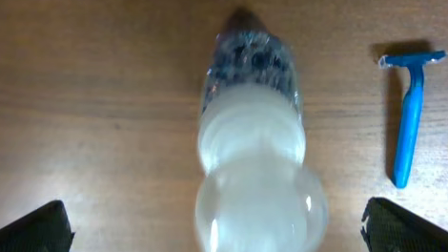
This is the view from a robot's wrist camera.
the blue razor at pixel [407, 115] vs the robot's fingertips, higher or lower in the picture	higher
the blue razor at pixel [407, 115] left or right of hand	right
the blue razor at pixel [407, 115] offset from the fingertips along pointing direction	13 cm
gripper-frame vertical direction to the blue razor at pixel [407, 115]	down
